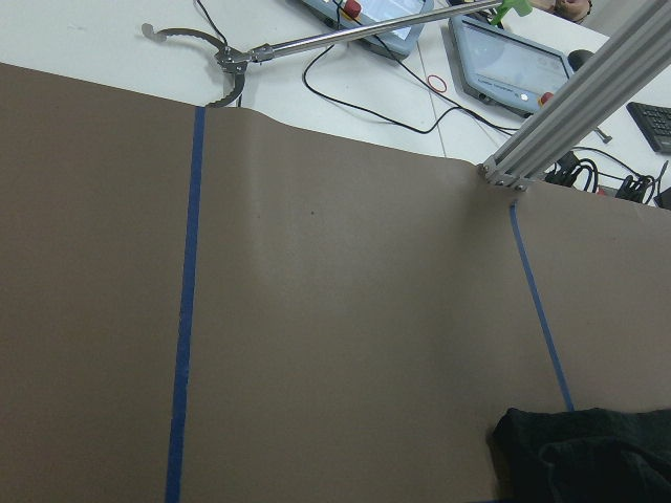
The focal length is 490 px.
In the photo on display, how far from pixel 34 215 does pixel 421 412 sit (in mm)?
376

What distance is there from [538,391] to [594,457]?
0.253 ft

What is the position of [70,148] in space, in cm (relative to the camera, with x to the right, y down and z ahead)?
(-24.1, -9.7, 44.3)

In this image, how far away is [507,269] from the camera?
1.905 ft

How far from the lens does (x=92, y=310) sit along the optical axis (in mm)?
383

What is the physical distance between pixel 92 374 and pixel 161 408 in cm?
5.6

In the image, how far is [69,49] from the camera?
623 millimetres

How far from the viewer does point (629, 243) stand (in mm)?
703

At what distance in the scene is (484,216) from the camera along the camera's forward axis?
2.007 feet

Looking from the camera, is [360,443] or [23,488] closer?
[23,488]

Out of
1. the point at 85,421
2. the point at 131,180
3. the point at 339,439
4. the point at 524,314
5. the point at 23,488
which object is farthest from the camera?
the point at 524,314

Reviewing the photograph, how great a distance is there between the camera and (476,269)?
1.840 ft

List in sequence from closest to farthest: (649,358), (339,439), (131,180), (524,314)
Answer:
1. (339,439)
2. (131,180)
3. (524,314)
4. (649,358)

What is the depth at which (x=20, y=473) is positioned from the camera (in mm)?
317

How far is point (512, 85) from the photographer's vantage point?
37.18 inches

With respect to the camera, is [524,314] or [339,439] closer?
[339,439]

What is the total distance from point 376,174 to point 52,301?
0.358 m

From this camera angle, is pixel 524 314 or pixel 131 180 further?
pixel 524 314

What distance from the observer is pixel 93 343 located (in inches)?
14.65

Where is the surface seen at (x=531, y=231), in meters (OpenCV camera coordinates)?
(0.252, -0.030, 0.632)

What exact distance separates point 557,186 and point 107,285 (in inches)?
23.71

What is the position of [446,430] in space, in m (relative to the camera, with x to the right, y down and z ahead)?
(0.101, 0.162, 0.449)

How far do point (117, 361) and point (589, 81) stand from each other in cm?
52.1
